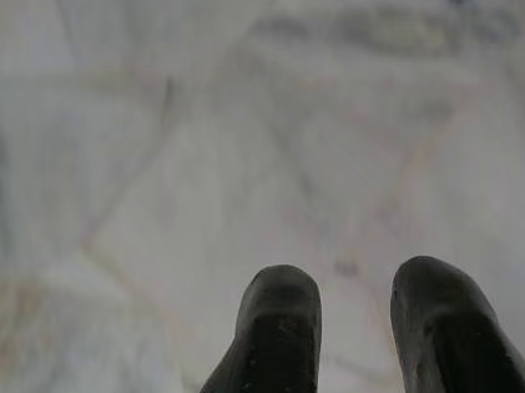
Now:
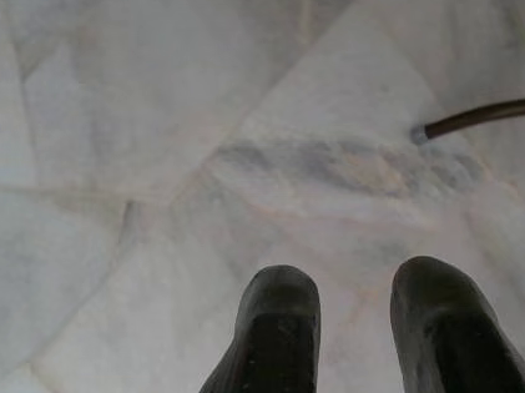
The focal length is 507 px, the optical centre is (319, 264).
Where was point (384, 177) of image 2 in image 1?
[424, 39]
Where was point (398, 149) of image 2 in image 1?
[437, 10]
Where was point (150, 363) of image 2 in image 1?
[202, 234]
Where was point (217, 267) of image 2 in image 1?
[263, 137]
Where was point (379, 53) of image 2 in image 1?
out of view
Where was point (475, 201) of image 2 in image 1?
[517, 55]
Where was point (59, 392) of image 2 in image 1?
[113, 268]
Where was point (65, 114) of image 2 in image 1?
[96, 3]
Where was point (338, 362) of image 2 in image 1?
[390, 219]
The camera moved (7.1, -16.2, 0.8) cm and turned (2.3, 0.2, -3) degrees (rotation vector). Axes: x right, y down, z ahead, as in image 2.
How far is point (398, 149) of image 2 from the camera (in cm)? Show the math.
Match in image 1: (437, 10)
Lens distortion: small
With the camera's turn undone = (437, 10) rotated by (-2.3, -0.2, 3) degrees = (445, 41)
Parallax in y = 41 - 149 = -108 px
Pixels from centre = 41 - 264 = -223 px
Depth = (focal length * move down - pixels from centre * move ahead) / parallax = (507 * (-16.2) - (-223) * 0.8) / (-108) = (-8213.4 - (-178.4)) / (-108) = -8035 / (-108) = 74.4 cm
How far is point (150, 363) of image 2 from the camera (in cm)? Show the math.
Match in image 1: (202, 234)
Lens distortion: small
With the camera's turn undone = (202, 234) rotated by (-2.3, -0.2, 3) degrees = (202, 248)
Parallax in y = 248 - 363 = -115 px
Pixels from centre = 248 - 264 = -16 px
Depth = (focal length * move down - pixels from centre * move ahead) / parallax = (507 * (-16.2) - (-16) * 0.8) / (-115) = (-8213.4 - (-12.8)) / (-115) = -8200.6 / (-115) = 71.3 cm
